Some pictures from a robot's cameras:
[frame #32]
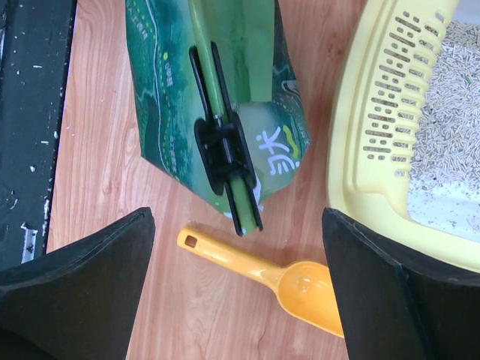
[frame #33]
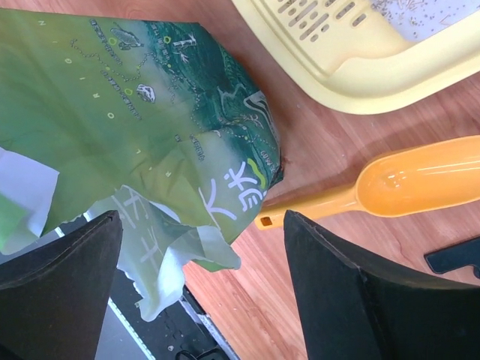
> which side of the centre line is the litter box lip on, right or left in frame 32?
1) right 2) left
1)
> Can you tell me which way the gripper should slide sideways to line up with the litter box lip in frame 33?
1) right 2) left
1)
